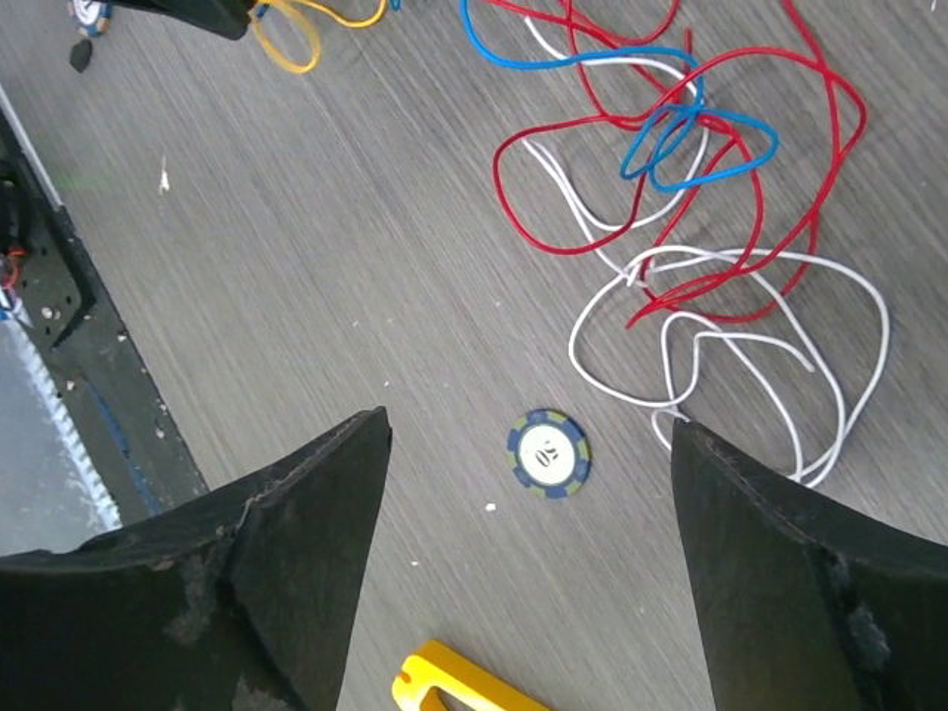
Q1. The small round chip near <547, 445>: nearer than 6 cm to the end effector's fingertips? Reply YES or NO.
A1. NO

